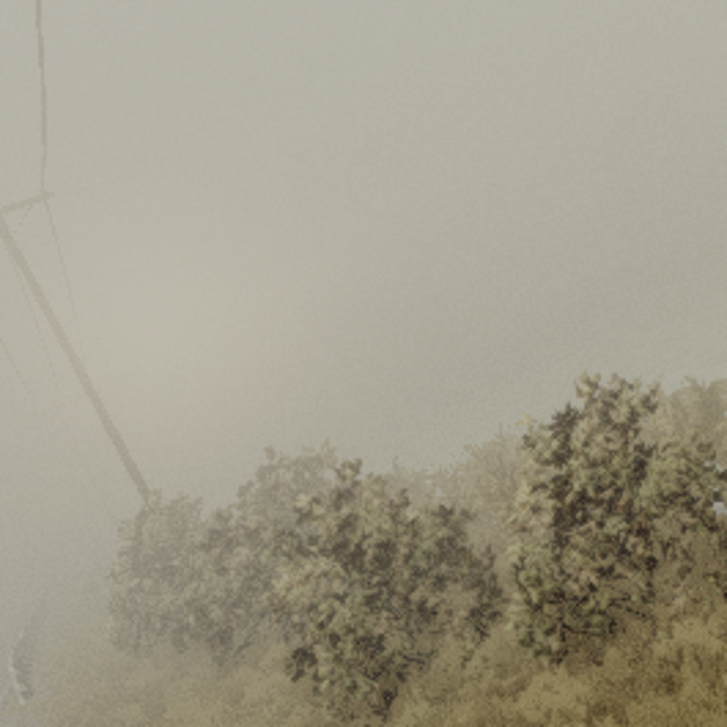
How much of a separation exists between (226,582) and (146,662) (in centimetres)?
562

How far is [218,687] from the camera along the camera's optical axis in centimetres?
1561

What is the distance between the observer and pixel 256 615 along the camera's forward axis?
53.8 feet

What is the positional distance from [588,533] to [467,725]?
2.43 metres

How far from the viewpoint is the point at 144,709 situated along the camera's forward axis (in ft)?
52.9

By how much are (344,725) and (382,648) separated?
127 cm

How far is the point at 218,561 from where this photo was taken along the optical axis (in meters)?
17.4

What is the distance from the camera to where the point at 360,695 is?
994 cm

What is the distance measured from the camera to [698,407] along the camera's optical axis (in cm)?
1341

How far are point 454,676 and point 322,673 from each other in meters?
1.59

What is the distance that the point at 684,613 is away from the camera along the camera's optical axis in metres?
8.16

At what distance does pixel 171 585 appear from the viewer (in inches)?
809

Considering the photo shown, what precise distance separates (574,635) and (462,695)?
168 cm

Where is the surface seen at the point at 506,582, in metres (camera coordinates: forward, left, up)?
(12.80, -2.17, -3.35)

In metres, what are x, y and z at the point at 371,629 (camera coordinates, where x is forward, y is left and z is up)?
(10.47, -0.12, -3.28)
